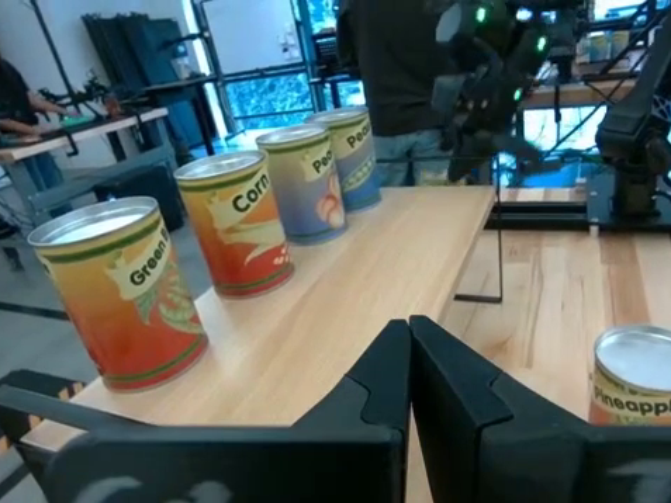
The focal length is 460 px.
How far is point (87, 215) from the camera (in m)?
0.26
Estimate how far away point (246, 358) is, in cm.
28.0
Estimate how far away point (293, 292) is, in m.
0.35
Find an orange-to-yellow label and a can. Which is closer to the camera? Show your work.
Orange-to-yellow label: at (622, 405), depth ≈ 29.4 cm
Can: at (103, 250), depth ≈ 23.3 cm
Comparison: 23.3 < 29.4
Closer: can
